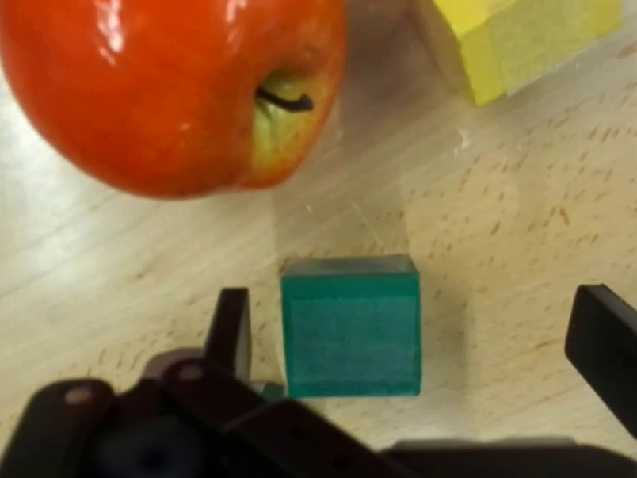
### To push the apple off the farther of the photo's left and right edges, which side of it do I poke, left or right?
left

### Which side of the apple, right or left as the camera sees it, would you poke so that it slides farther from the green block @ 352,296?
right

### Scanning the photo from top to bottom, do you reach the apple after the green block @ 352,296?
no

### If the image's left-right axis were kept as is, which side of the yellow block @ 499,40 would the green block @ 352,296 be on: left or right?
left

